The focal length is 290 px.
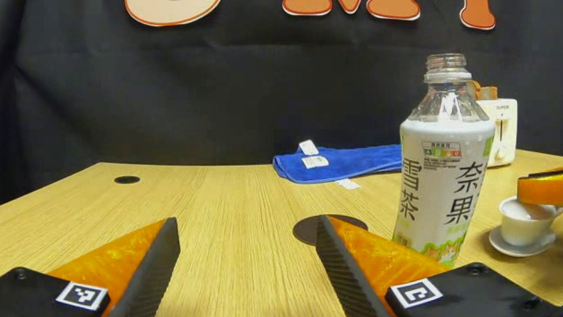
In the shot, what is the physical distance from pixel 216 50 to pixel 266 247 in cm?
51.2

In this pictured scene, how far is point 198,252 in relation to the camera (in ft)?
1.001

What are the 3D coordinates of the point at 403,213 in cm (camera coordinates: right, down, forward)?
(8.4, 4.6, 18.3)

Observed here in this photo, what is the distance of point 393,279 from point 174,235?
0.369 ft

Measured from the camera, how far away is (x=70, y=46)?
52.7 cm

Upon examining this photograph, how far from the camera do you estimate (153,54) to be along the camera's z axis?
0.586 m

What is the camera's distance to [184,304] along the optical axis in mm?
209

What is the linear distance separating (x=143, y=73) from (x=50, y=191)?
379 millimetres

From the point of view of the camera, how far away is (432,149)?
0.148 metres

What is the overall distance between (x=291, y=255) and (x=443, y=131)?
23.0cm

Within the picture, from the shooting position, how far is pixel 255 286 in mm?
249

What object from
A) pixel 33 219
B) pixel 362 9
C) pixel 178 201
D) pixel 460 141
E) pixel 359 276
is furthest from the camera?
pixel 362 9

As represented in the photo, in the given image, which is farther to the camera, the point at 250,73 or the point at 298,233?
the point at 250,73

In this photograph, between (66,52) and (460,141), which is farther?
(66,52)

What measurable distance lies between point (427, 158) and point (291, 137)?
21.96 inches

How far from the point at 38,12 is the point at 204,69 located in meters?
0.529

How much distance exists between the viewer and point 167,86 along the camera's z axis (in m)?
0.615

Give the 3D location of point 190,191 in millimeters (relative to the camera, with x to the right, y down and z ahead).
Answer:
(-167, 74, 517)

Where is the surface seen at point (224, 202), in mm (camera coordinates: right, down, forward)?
(-92, 87, 471)

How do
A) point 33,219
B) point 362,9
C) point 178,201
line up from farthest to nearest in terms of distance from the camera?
1. point 362,9
2. point 178,201
3. point 33,219

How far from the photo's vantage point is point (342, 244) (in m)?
0.131

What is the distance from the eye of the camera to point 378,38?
62.5 cm
